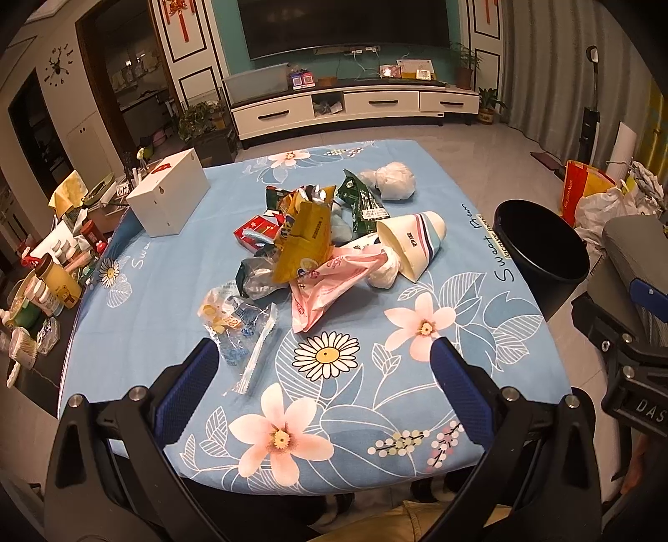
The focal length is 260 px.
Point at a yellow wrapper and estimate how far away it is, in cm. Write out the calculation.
Location: (303, 238)
Opposite edges: (286, 240), (330, 250)
Apparent span = √((330 − 286)² + (250 − 240)²) = 45 px
Real span ≈ 4.5 cm
Depth = focal length × real span ÷ apparent span = 260 × 4.5 ÷ 45 = 26.0 cm
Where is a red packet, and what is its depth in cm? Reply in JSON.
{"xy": [255, 232], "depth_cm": 36.9}
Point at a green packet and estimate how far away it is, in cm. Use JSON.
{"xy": [363, 204], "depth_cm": 37.4}
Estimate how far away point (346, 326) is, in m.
0.296
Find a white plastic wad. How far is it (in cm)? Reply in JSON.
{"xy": [395, 179], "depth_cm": 40.4}
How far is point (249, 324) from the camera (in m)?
0.293
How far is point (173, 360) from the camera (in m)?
0.288
